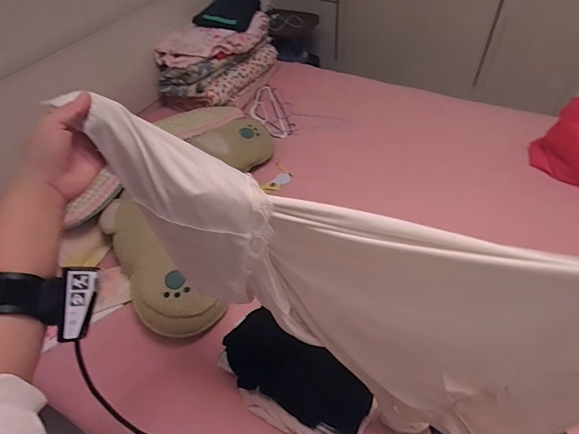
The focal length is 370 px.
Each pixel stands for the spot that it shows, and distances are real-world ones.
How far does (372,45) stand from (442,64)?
0.435m

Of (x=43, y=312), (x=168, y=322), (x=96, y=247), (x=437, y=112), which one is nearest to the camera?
(x=43, y=312)

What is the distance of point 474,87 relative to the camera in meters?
2.086

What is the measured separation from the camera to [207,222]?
457 millimetres

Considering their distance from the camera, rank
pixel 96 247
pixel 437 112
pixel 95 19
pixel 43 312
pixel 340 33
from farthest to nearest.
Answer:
1. pixel 340 33
2. pixel 437 112
3. pixel 95 19
4. pixel 96 247
5. pixel 43 312

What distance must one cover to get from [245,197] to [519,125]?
1.498 m

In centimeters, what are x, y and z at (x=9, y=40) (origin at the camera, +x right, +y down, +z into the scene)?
(-88.6, -55.8, 115.9)

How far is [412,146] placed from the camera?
169.4 cm

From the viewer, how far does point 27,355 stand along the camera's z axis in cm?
33.7

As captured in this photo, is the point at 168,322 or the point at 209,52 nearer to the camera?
the point at 168,322

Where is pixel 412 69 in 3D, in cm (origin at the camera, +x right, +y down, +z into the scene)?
(74.9, -90.0, 226.2)

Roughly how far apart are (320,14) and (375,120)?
104.0 centimetres

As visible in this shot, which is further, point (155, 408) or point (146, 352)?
point (146, 352)

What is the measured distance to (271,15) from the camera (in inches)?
81.32

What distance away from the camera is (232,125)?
1440 millimetres

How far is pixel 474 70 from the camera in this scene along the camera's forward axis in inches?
80.26

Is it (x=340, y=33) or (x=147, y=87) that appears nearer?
(x=147, y=87)

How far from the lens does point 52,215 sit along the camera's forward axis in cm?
38.3

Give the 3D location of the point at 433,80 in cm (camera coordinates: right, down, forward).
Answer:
(85.9, -81.2, 221.2)

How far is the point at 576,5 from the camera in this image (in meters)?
1.590

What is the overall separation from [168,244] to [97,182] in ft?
2.406

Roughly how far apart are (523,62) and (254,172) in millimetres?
1510

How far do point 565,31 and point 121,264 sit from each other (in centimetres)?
208.0
